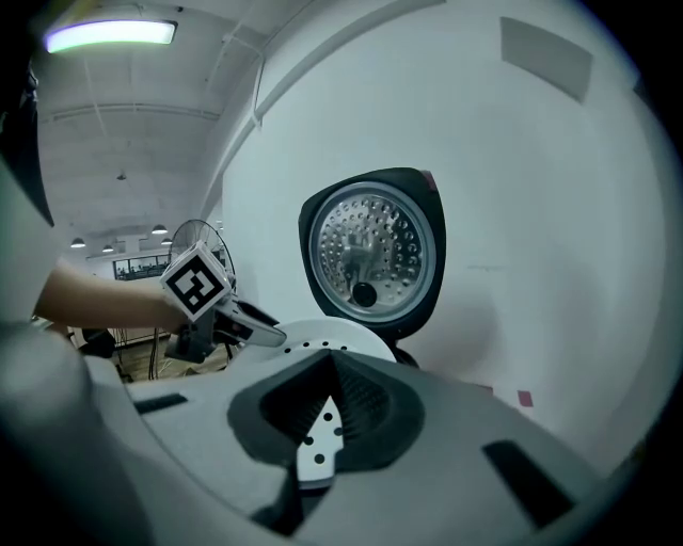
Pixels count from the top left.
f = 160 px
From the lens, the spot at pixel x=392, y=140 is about 14.1 in away.
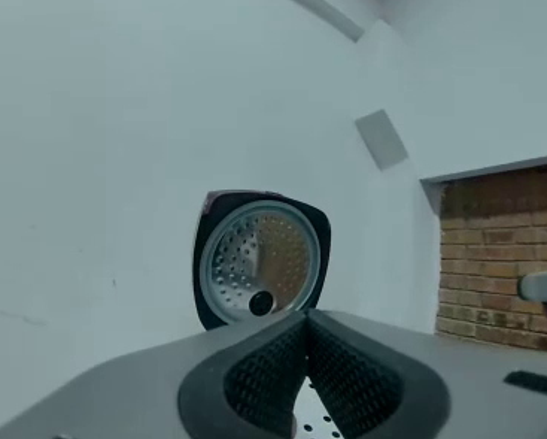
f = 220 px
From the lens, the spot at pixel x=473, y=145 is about 21.5 in away.
